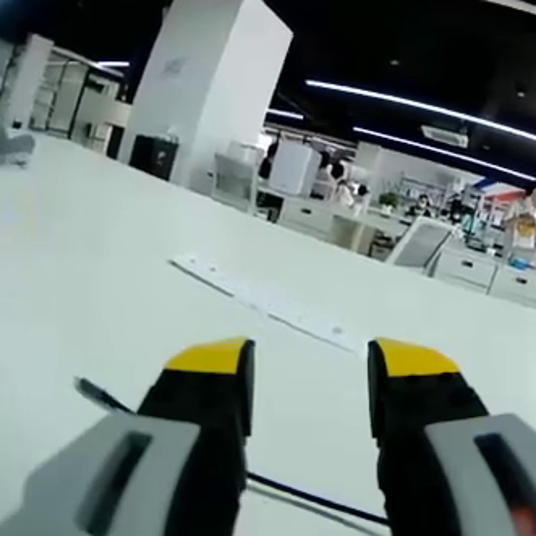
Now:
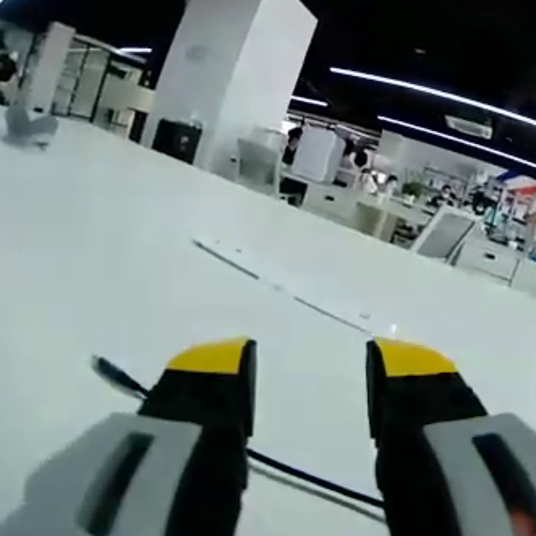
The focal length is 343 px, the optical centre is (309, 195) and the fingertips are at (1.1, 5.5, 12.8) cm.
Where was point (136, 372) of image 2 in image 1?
[117, 392]
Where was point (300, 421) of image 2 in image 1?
[282, 436]
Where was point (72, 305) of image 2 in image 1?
[53, 326]
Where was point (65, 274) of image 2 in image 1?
[46, 296]
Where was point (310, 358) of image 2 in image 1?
[285, 374]
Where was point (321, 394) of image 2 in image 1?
[298, 409]
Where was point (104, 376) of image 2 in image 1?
[87, 395]
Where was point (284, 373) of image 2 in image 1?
[267, 386]
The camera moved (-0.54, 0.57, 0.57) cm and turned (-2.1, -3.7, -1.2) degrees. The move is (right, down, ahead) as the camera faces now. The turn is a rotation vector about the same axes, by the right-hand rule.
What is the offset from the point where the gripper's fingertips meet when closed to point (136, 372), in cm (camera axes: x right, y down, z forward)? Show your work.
Same point in image 1: (117, 392)
Lens distortion: too large to triangulate
Depth ≈ 18.4 cm
Right of the camera ≈ -11.4 cm
Down from the camera ≈ 11.7 cm
From the fingertips = (right, down, depth) - fingertips = (-11.4, 11.7, 18.4) - (1.1, 5.5, 12.8) = (-12.5, 6.2, 5.6) cm
If I closed now, would that point be between the fingertips? no
